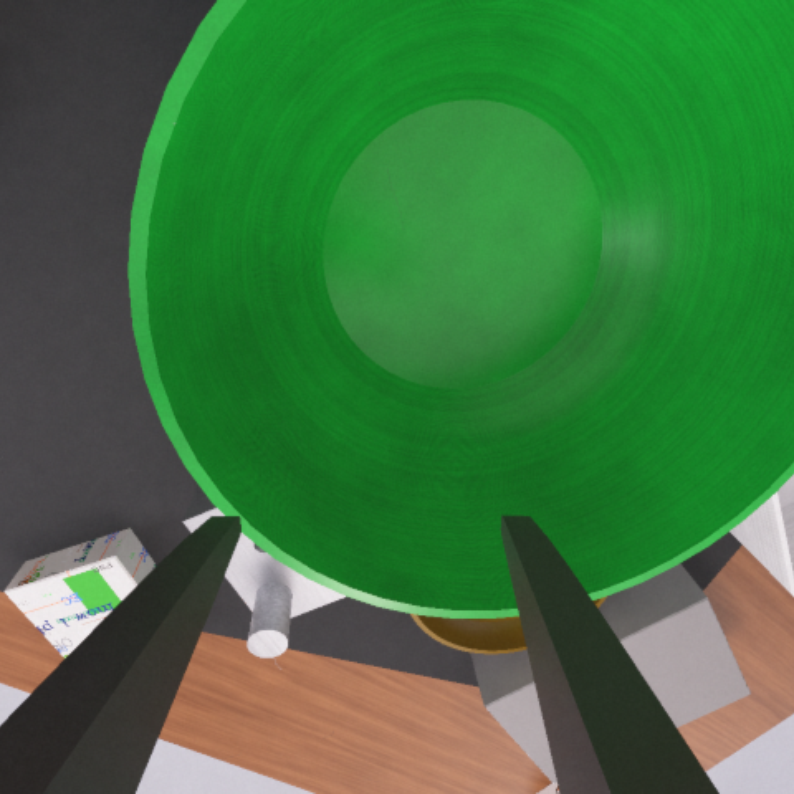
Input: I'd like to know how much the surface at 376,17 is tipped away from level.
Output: approximately 64 degrees
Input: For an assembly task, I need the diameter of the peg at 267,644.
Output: approximately 0.02 m
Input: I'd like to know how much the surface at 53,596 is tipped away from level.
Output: approximately 0 degrees
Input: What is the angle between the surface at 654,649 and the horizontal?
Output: approximately 0 degrees
